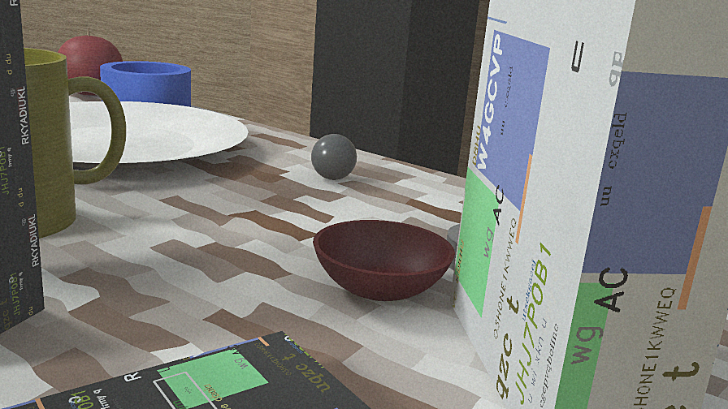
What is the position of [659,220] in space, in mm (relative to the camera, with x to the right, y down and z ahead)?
(101, 5, 237)

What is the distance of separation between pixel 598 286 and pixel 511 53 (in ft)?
0.397

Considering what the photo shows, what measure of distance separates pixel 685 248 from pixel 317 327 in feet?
0.616

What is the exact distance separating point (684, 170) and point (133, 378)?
218 mm

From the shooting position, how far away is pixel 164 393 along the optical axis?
0.267 metres

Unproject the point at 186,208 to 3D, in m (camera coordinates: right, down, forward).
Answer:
(-0.131, 0.003, 0.513)

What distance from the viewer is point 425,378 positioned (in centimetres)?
32.5

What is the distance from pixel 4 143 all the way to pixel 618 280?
26.6 cm

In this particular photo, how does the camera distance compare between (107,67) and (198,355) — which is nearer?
(198,355)

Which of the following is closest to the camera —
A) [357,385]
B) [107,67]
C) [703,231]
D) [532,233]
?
[703,231]

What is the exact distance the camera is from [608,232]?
9.31 inches

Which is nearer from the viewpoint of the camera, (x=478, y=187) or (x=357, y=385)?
(x=357, y=385)

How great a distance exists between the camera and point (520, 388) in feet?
0.957

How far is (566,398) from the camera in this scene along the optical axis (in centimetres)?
25.8

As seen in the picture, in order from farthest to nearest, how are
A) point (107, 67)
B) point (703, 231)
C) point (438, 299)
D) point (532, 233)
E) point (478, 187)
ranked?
point (107, 67)
point (438, 299)
point (478, 187)
point (532, 233)
point (703, 231)

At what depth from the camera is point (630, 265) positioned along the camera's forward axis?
24.2 centimetres

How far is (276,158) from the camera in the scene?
2.158 ft

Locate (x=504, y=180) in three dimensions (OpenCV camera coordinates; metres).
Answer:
(0.064, -0.011, 0.317)

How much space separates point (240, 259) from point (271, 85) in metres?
2.451

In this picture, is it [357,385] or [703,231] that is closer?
[703,231]

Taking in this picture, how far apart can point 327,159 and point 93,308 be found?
26.5 cm

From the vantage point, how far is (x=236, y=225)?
489 millimetres

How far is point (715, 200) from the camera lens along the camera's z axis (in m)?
0.238
